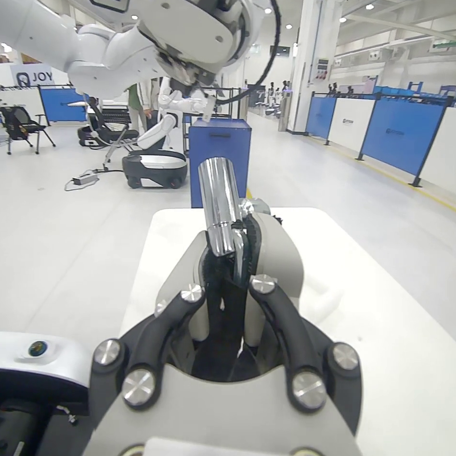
Along its longest axis, the chrome cylinder at x=216, y=176 measures 5.0 centimetres.
The true width of the chrome cylinder at x=216, y=176 is 1.8 centimetres.
From the viewpoint of this photo, the chrome cylinder at x=216, y=176 is 11.6 centimetres away.
